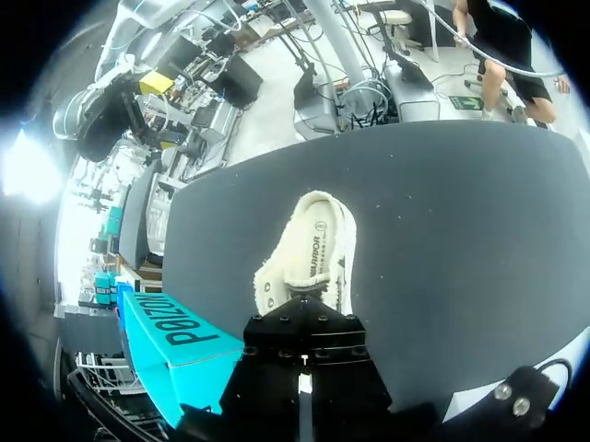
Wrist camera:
depth to point (311, 194) - 23 centimeters
direct distance point (184, 237)–point (268, 89) - 194 centimeters
point (323, 209) camera distance - 24 centimeters
point (217, 284)/point (161, 177) farther from lens - point (161, 177)
distance from point (311, 194) to point (217, 284) - 27 centimeters
line length point (323, 209) to point (161, 177) - 124 centimeters
